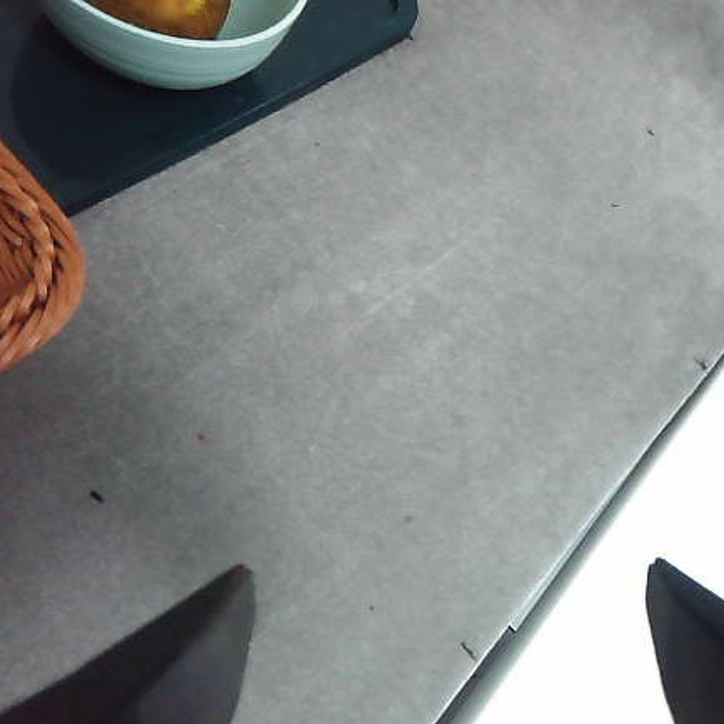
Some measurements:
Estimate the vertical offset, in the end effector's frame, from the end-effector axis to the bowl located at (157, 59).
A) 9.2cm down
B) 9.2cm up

B) 9.2cm up

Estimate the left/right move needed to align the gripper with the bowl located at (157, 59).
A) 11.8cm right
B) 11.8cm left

B) 11.8cm left

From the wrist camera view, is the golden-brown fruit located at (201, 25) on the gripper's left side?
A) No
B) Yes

B) Yes

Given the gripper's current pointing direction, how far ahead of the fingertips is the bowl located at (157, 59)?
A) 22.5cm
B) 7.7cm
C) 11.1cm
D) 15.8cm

A) 22.5cm

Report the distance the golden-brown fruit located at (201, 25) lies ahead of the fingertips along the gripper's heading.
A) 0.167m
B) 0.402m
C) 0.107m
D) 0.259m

D) 0.259m

